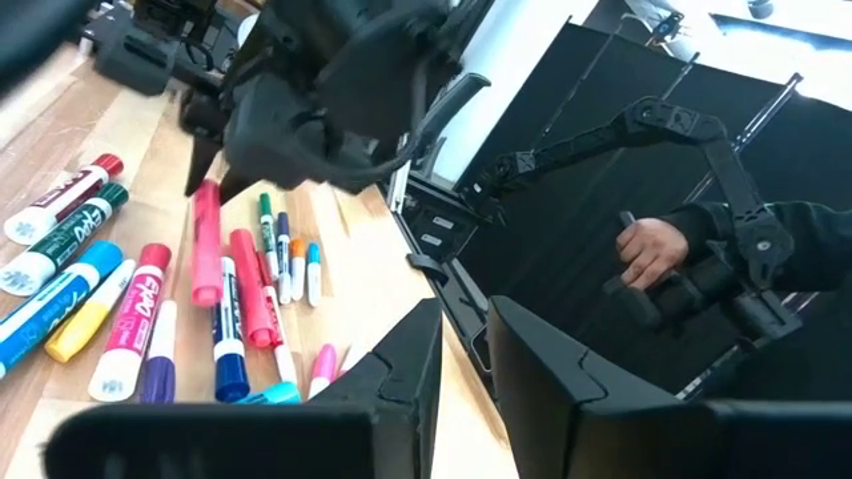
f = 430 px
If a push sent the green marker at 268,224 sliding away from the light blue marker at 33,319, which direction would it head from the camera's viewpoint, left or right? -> right
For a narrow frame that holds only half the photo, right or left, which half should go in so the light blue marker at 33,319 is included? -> left
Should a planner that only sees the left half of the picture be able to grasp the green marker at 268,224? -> yes
